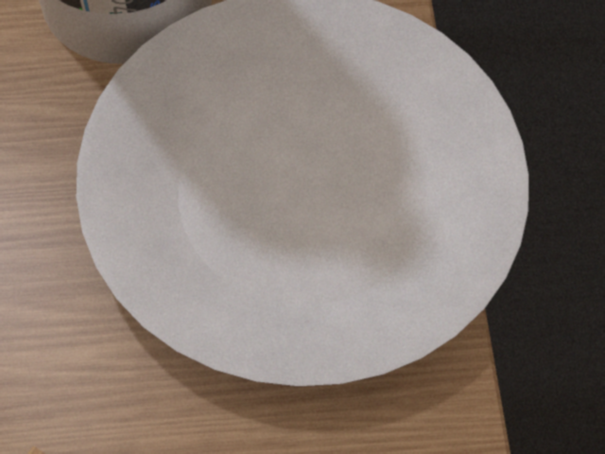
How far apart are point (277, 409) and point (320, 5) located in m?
0.200

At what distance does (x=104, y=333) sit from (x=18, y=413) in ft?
0.162

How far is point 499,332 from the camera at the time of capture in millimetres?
1385

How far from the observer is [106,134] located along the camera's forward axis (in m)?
0.500

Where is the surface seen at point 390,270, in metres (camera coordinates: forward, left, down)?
(0.491, -0.040, 0.019)

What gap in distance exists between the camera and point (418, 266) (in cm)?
48.9

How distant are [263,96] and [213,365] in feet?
0.482

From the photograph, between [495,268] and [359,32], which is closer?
[495,268]

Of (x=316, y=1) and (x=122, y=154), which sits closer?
(x=122, y=154)

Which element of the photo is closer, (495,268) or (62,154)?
(495,268)

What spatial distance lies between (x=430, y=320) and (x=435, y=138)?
9.8cm

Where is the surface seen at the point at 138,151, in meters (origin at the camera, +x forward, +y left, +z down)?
(0.505, 0.076, -0.035)

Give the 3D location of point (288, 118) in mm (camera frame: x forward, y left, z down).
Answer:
(525, 7, -52)

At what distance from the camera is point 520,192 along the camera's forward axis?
488 mm

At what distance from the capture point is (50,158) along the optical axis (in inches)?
20.34

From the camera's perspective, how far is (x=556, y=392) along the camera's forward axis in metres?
1.351

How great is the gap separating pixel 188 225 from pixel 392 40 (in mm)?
136

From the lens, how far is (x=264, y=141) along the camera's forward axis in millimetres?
519

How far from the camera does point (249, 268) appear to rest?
1.606 feet

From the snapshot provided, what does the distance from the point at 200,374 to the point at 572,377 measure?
975mm

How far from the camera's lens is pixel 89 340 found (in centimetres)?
47.7
